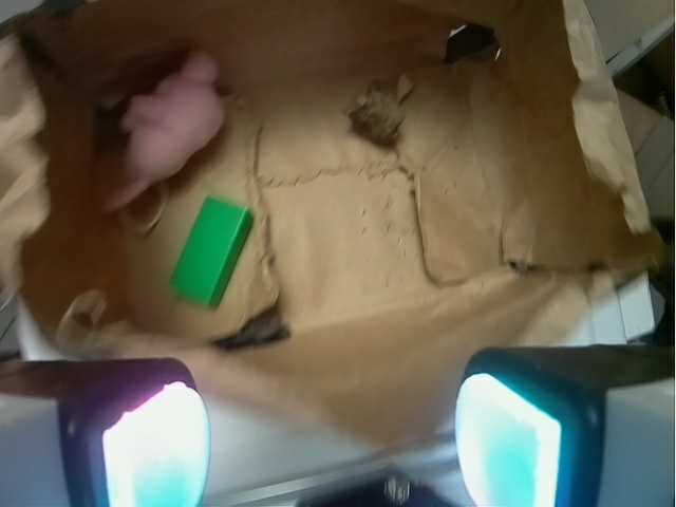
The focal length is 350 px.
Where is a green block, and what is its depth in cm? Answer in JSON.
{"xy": [211, 250], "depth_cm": 21.4}
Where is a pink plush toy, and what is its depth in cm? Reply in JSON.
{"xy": [169, 116], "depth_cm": 20.4}
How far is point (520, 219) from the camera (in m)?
0.23
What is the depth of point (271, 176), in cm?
22.8
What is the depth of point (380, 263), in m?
0.23
